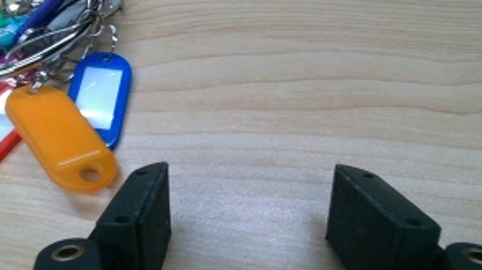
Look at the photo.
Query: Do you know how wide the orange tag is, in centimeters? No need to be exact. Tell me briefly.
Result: To grasp the orange tag, the gripper must open about 2 cm.
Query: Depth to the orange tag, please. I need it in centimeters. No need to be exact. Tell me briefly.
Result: The z-distance from the camera to the orange tag is 11 cm.
